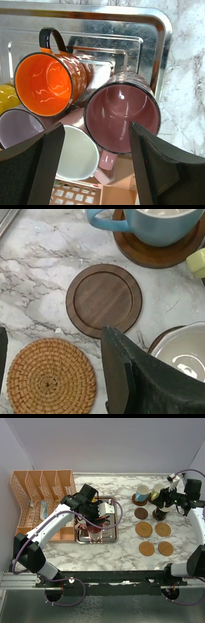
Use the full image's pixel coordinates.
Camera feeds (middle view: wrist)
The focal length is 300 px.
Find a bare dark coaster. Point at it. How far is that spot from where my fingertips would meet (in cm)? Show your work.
Where the fingertips would meet: pixel (53, 332), depth ≈ 14.9 cm
Bare dark coaster: pixel (104, 300), depth ≈ 35.3 cm
Ahead = object depth − fingertip depth = 35.3 − 14.9 = 20.4 cm
Right of the fingertips ≈ 5.0 cm
Down from the fingertips ≈ -1.2 cm
Total distance = √(ahead² + right² + down²) = √(20.4² + 5.0² + (-1.2)²) = 21.0 cm
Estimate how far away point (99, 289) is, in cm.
35.7
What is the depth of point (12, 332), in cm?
37.6
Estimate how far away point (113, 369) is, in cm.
11.4
